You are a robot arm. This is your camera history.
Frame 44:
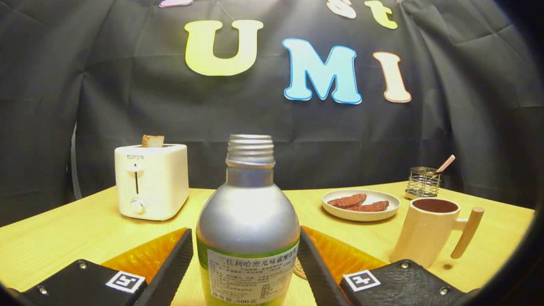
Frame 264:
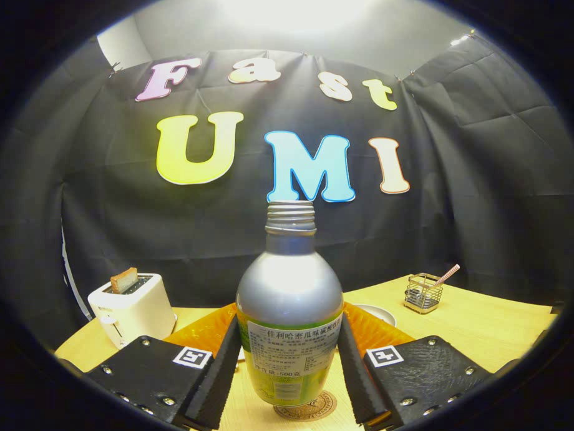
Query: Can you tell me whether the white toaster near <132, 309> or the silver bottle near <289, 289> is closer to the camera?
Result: Measured from the camera, the closer of the white toaster near <132, 309> and the silver bottle near <289, 289> is the silver bottle.
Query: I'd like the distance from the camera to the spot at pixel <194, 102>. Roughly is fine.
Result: The depth of the spot at pixel <194, 102> is 59 centimeters.
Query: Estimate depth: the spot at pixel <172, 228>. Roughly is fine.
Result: Looking through the camera, the spot at pixel <172, 228> is about 55 centimeters away.
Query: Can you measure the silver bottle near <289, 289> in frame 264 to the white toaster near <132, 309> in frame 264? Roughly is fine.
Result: The white toaster near <132, 309> in frame 264 lies at a distance from the silver bottle near <289, 289> in frame 264 of about 33 centimeters.
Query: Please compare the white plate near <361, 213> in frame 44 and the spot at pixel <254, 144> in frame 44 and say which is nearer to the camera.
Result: Between the white plate near <361, 213> in frame 44 and the spot at pixel <254, 144> in frame 44, the one closer to the camera is the spot at pixel <254, 144> in frame 44.
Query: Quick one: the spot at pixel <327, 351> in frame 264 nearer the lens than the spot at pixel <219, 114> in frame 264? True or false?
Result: true
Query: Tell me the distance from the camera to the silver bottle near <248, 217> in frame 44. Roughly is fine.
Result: In camera coordinates, the silver bottle near <248, 217> in frame 44 has a depth of 10 centimeters.
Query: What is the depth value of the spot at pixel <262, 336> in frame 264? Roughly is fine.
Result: The distance between the camera and the spot at pixel <262, 336> in frame 264 comes out to 9 centimeters.
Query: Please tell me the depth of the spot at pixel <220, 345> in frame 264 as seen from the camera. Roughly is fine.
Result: The distance between the lens and the spot at pixel <220, 345> in frame 264 is 8 centimeters.
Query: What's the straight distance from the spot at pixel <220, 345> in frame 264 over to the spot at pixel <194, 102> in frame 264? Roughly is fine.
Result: The straight-line distance between the spot at pixel <220, 345> in frame 264 and the spot at pixel <194, 102> in frame 264 is 82 centimeters.
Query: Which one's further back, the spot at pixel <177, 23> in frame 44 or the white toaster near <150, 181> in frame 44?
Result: Given the spot at pixel <177, 23> in frame 44 and the white toaster near <150, 181> in frame 44, the farther one from the lens is the spot at pixel <177, 23> in frame 44.
